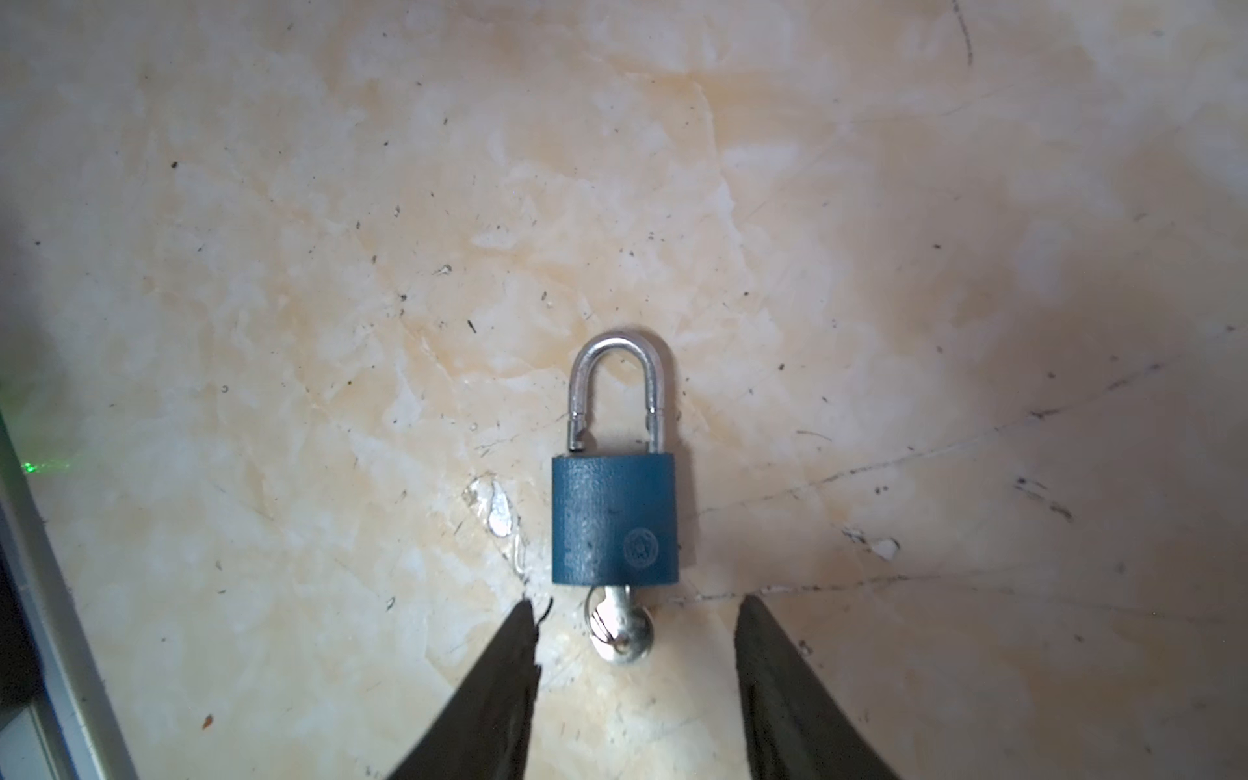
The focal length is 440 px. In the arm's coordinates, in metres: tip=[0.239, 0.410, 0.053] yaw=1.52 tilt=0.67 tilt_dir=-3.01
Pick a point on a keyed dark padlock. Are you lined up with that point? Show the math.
Keyed dark padlock: pixel (613, 494)
Going straight down, the gripper lands at: (641, 595)
Error right in the image ≈ -0.008 m
Error up in the image ≈ 0.026 m
Image right, in the arm's axes = (cos(yaw), sin(yaw)) = (cos(1.52), sin(1.52)) = (0.051, 0.999)
Image up, in the arm's axes = (-sin(yaw), cos(yaw)) = (-0.999, 0.051)
Move = error right × image right + error up × image up = -0.008 × (0.051, 0.999) + 0.026 × (-0.999, 0.051) = (-0.026, -0.007) m
New position = tip + move = (0.239, 0.410) + (-0.026, -0.007) = (0.213, 0.403) m
Length of the move = √((-0.026)² + (-0.007)²) = 0.027 m
Lined up (within 0.02 m)? 0.027 ≥ 0.02, so no
